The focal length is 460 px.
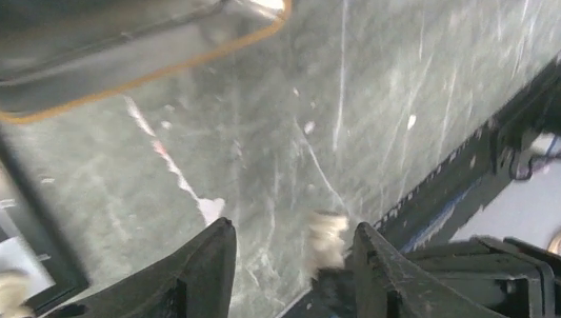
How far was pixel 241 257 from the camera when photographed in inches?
12.06

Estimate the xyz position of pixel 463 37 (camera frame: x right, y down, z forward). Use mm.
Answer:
(144, -95, 349)

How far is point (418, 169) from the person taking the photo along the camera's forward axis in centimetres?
39.2

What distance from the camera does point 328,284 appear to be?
6.87 inches

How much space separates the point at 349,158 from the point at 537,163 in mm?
320

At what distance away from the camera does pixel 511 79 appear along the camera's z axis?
0.424 m

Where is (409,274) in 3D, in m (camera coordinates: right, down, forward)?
(0.027, 0.024, 0.093)

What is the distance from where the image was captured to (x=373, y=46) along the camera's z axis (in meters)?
0.295

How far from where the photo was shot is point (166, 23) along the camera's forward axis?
0.210 m

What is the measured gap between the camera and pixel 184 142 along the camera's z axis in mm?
243

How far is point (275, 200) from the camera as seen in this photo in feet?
0.993

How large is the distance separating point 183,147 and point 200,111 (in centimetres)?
2.2

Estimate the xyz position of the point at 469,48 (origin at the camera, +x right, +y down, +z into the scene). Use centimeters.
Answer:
(15.4, -8.9, 36.1)

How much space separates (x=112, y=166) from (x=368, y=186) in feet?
0.663

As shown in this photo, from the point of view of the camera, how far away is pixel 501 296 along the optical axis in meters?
0.162

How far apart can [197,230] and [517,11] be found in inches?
12.76

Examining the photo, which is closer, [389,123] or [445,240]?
[389,123]

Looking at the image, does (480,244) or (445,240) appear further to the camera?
(445,240)

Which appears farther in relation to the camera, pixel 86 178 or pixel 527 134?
pixel 527 134

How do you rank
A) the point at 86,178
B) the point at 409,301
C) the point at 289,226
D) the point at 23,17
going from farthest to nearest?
1. the point at 289,226
2. the point at 86,178
3. the point at 23,17
4. the point at 409,301

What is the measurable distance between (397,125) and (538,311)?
0.206 metres

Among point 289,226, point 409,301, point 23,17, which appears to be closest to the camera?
point 409,301

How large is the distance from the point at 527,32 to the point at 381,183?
20.5cm
